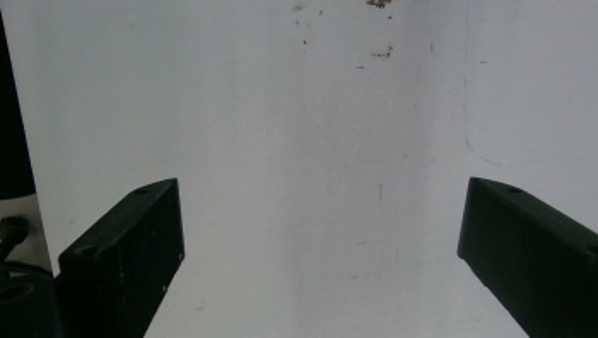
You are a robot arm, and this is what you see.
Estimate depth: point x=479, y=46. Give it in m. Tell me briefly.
Seen from the camera, point x=479, y=46 lies at a depth of 0.264 meters.
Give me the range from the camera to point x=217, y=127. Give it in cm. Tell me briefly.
Seen from the camera, point x=217, y=127 lies at a depth of 24.9 centimeters.
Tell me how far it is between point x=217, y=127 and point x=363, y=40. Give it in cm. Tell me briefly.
As the crow flies, point x=217, y=127 to point x=363, y=40 is 11.4 centimeters.
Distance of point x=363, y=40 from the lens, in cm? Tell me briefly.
The depth of point x=363, y=40 is 25.2 centimeters.
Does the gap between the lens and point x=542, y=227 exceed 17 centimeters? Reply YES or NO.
NO
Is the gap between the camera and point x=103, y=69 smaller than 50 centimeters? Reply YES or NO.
YES
